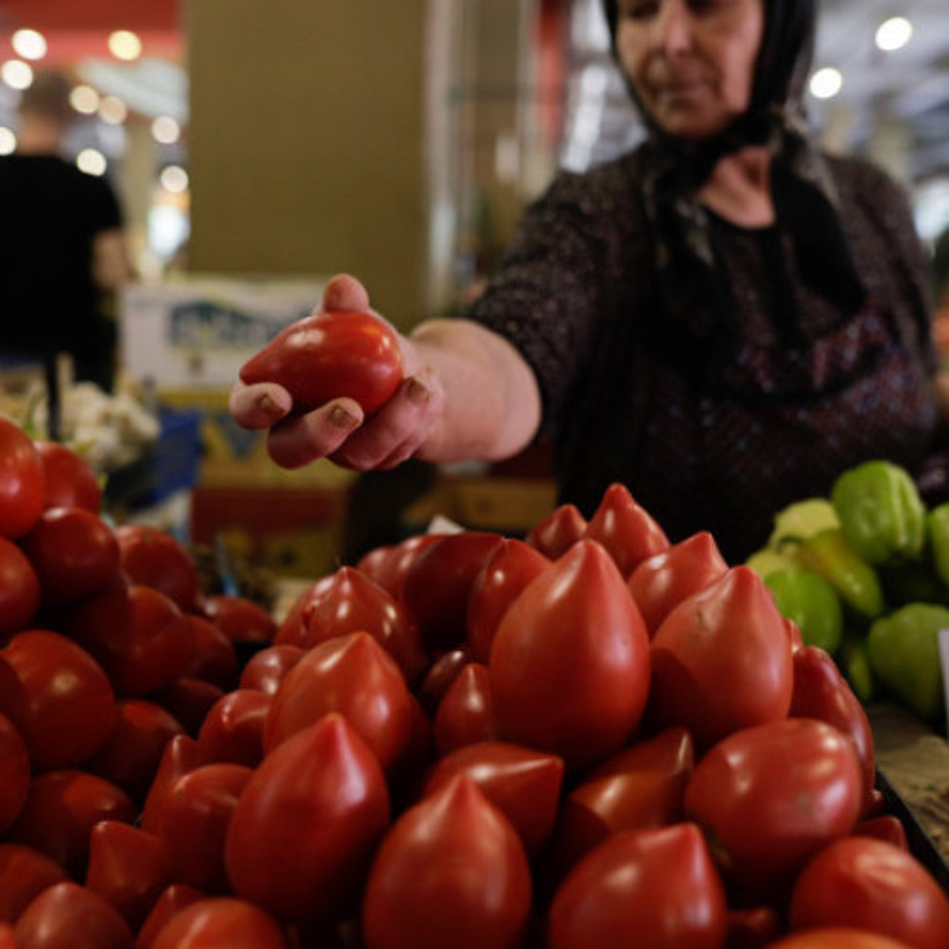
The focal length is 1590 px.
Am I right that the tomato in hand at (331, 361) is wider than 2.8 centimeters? yes
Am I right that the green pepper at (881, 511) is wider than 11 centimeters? no
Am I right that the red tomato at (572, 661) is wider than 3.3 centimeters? yes
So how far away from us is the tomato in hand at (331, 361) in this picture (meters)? approx. 0.914 meters
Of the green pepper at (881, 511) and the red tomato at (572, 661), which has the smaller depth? the red tomato
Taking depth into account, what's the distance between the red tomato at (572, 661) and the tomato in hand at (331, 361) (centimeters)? approx. 24.6 centimeters
